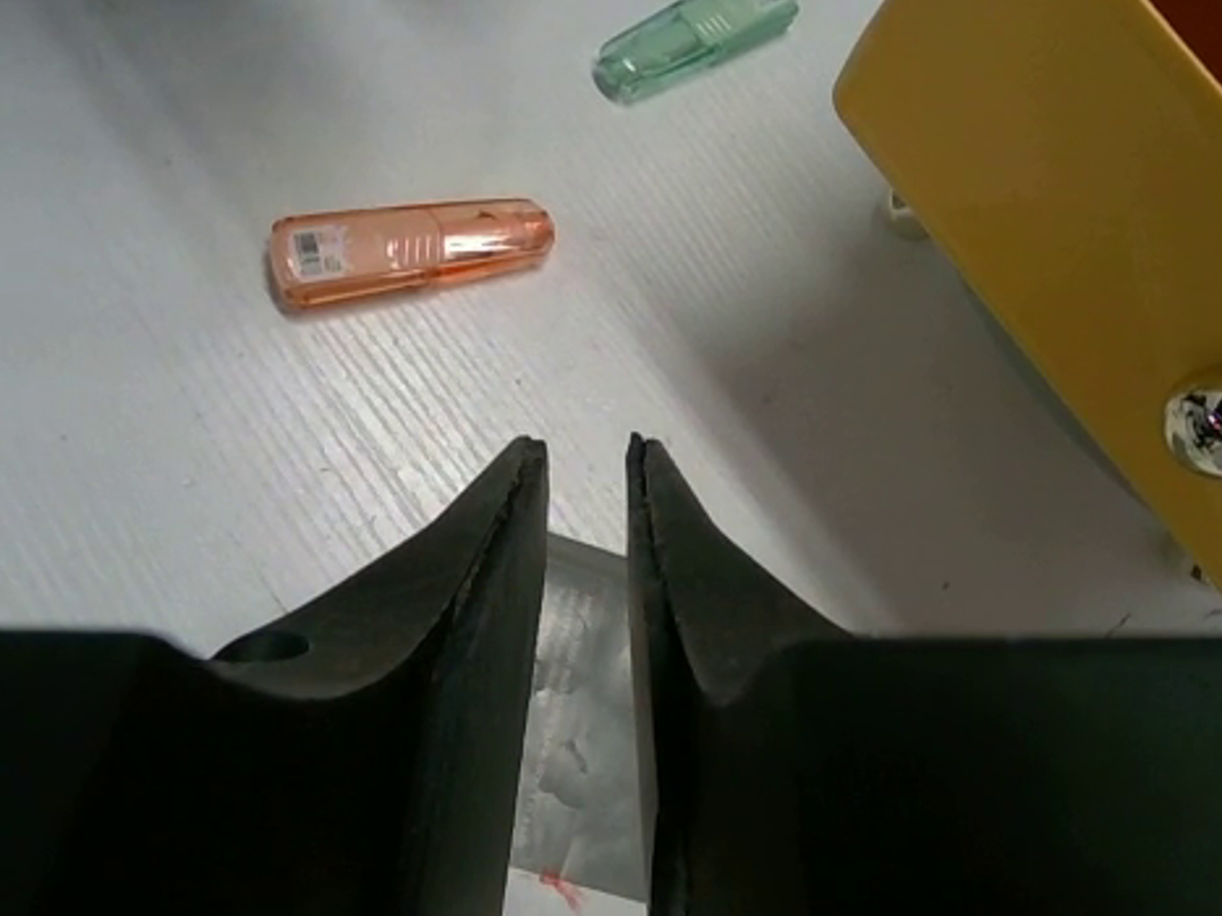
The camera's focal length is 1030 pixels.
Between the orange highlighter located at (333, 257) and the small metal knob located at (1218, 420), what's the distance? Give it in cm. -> 22.5cm
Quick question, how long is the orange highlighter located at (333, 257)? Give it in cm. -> 8.5cm
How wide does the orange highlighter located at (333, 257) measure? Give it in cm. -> 2.4cm
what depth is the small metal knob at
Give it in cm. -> 20.0cm
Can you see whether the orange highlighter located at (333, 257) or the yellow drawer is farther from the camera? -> the orange highlighter
